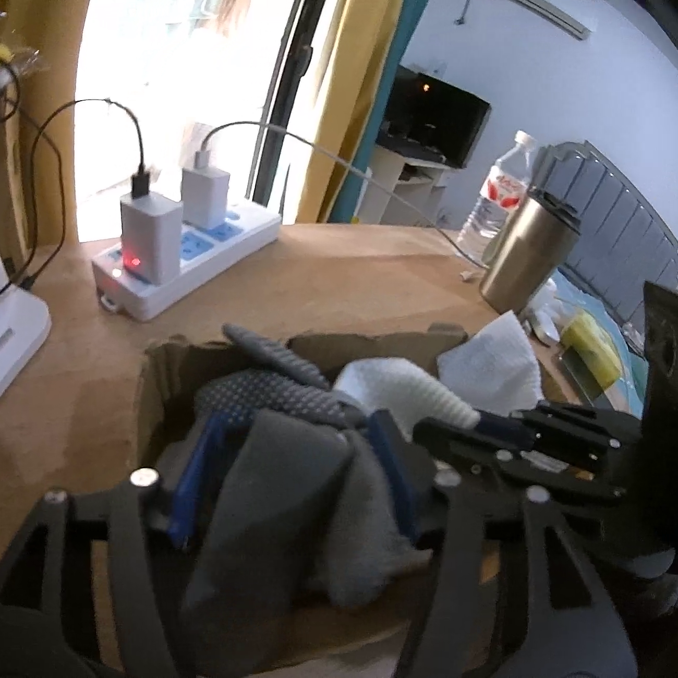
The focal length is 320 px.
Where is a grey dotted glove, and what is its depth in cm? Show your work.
Position in the image: (260, 395)
Edge pixels: (195, 396), (337, 399)
Apparent size = √((337 − 195)² + (399 − 396)²) = 142 px
True size ≈ 5.8 cm
Depth = focal length × true size ÷ apparent size = 320 × 5.8 ÷ 142 = 13.1 cm
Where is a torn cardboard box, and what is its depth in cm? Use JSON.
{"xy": [347, 342], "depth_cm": 15.4}
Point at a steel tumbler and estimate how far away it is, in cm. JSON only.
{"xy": [524, 251], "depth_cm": 29.2}
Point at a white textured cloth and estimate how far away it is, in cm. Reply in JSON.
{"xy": [399, 381], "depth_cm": 14.9}
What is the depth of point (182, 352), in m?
0.130
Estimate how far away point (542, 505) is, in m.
0.057
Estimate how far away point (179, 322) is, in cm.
22.8
